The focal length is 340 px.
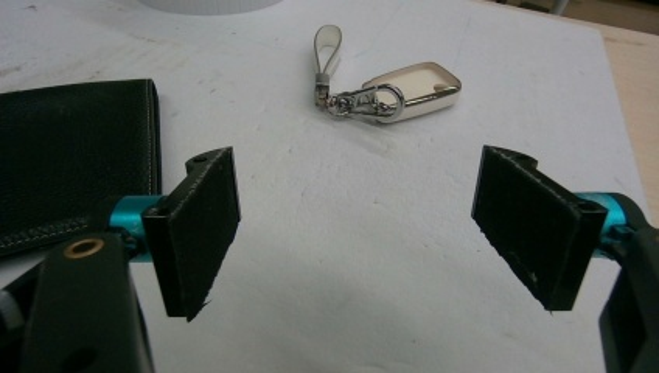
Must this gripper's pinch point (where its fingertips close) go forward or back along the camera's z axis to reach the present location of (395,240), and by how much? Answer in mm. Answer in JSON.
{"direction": "forward", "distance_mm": 45}

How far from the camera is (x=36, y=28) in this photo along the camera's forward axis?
0.276m

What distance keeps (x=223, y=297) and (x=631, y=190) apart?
222 mm

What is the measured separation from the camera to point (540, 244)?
0.080m

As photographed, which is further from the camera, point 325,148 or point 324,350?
point 325,148

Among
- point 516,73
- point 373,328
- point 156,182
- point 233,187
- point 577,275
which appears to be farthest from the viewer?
point 516,73

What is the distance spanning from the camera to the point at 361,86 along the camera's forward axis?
24.3cm

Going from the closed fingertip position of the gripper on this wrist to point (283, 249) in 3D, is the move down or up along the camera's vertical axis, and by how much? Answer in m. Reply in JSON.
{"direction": "down", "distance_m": 0.022}

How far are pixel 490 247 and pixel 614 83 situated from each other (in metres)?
0.232

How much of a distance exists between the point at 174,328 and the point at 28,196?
0.089 metres

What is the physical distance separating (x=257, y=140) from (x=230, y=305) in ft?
0.324

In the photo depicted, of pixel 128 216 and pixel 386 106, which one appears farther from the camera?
pixel 386 106

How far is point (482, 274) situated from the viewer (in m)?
0.148

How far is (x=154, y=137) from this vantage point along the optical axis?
0.576ft

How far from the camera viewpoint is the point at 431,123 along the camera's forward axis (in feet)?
0.713

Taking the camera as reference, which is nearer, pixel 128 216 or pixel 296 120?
pixel 128 216

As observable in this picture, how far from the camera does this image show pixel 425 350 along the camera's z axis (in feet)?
0.413

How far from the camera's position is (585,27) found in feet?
1.100

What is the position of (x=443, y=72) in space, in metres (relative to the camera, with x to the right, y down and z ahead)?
(0.079, -0.079, 0.233)

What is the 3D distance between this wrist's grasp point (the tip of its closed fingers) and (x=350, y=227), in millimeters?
50

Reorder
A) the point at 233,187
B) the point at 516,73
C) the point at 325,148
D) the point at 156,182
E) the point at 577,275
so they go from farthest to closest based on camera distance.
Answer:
the point at 516,73 > the point at 325,148 > the point at 156,182 > the point at 233,187 > the point at 577,275

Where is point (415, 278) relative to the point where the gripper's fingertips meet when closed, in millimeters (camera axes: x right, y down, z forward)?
(28, 33, 33)

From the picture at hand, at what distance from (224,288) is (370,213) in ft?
0.246

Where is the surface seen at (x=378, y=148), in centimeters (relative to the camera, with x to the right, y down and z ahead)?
(2.9, -2.2, 19.9)

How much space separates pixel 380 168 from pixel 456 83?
90 mm

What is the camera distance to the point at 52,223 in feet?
0.455

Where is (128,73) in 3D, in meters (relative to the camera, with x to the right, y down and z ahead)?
(-0.143, -0.080, 0.238)
